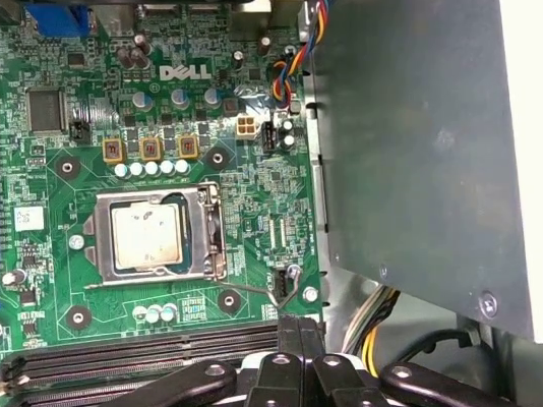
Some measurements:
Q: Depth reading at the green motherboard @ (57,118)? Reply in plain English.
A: The depth at the green motherboard @ (57,118) is 203 mm.
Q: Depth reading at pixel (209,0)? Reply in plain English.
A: The depth at pixel (209,0) is 163 mm.
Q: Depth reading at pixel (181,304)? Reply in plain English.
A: The depth at pixel (181,304) is 209 mm.
